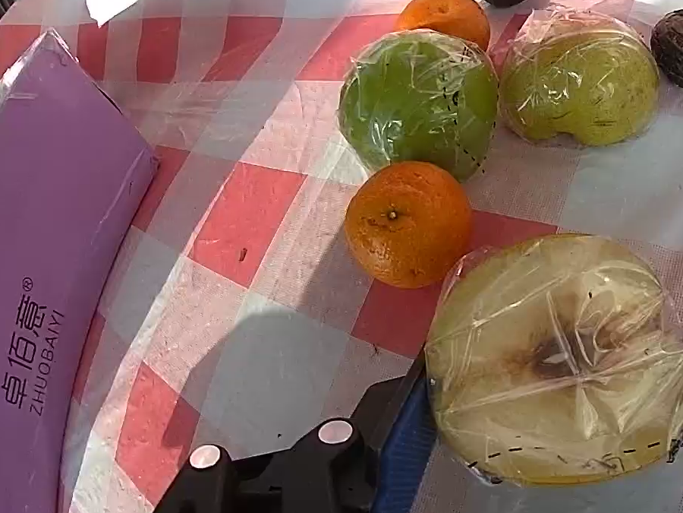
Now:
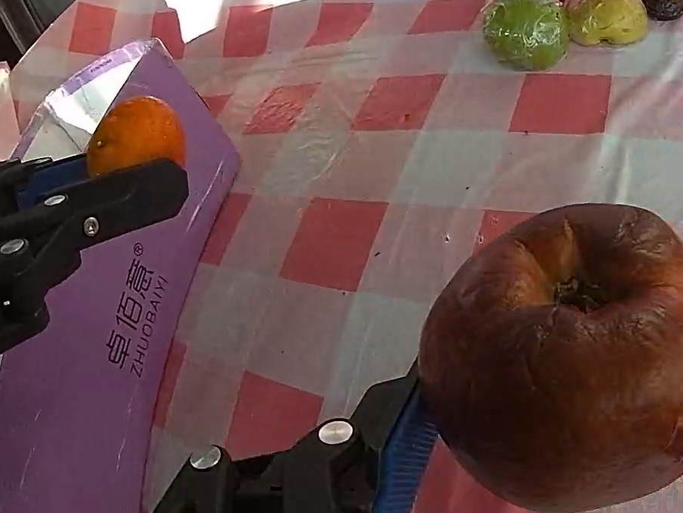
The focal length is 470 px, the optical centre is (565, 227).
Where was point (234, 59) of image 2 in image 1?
[145, 85]
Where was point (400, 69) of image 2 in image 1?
[261, 150]
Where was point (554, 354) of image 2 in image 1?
moved
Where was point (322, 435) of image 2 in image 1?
on the gripper
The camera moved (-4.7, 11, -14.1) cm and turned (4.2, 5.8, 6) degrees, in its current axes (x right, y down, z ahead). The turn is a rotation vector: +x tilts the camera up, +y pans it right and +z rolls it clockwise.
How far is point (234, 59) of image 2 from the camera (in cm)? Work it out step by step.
Match in image 1: (145, 85)
Lens distortion: too large to triangulate
Depth by eye ≈ 36.8 cm
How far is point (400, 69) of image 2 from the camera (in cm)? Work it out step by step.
Match in image 1: (261, 150)
Lens distortion: too large to triangulate
Depth by eye ≈ 31.9 cm
